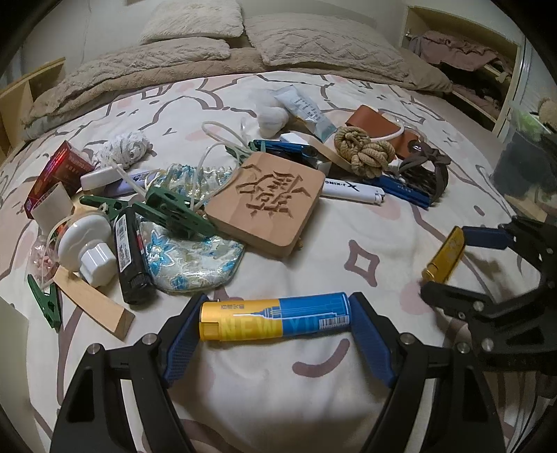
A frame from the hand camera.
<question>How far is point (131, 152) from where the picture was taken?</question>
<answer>I'd say 18.4 centimetres.</answer>
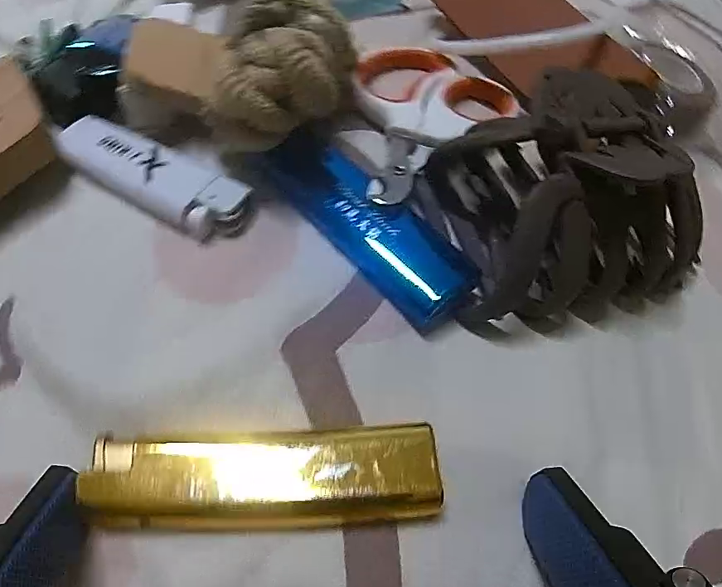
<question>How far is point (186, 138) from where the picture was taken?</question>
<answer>I'd say 15.9 centimetres.</answer>
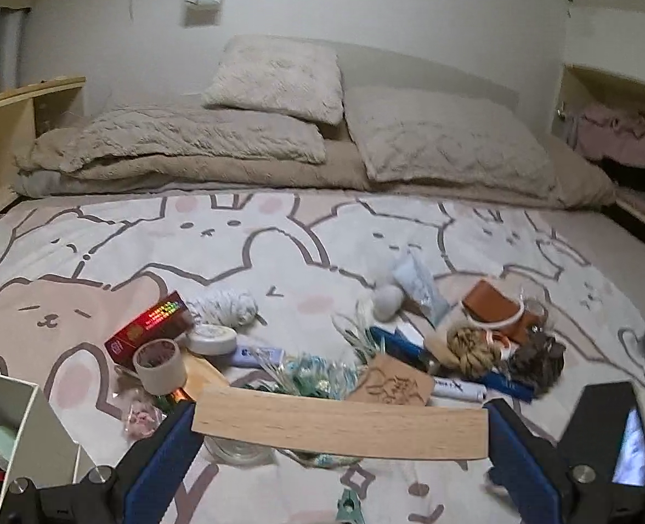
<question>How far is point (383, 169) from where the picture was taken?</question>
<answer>I'd say 80.6 centimetres.</answer>
